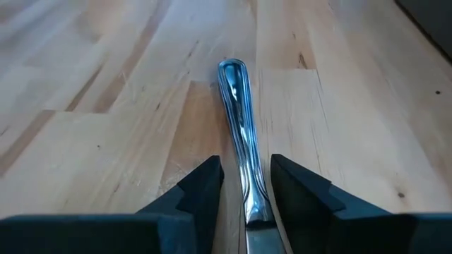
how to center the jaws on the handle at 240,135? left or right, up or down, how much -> 0.004 m left; 0.017 m up
